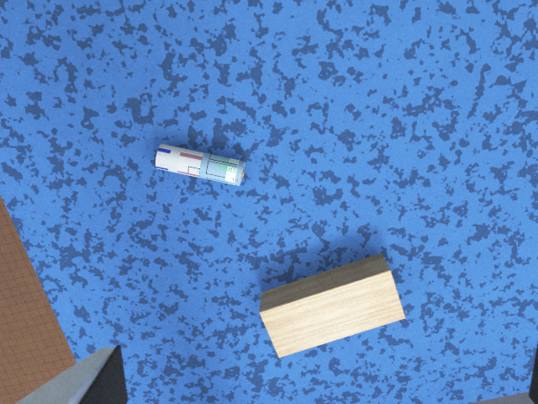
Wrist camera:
Distance from the jaw tips to the block along the approach axis, in inches? Roughly is fine. Don't use digits.
Nine inches

Distance from the jaw tips to the battery along the approach axis, in inches? Roughly is fine. Don't use digits.
Nine inches

Distance from the jaw tips to the surface at x=320, y=172 along the approach axis, in inches? Roughly is fine. Don't use digits.
Ten inches

Distance from the jaw tips to the surface at x=456, y=34 along the approach axis, in inches? Roughly is fine. Don't use digits.
Ten inches

wrist camera: gripper needs up or down to point at the battery?
Up

In which lateral direction, left or right, does the block sit relative to the gripper?
Right

Given the wrist camera frame, should the end effector be moved up or down to point directly at the surface at x=456, y=34?
Up

Tell me the sideways distance I'd have to cover to line up with the battery. (Unit: inches) Roughly is fine. Don't use digits.
Three inches left

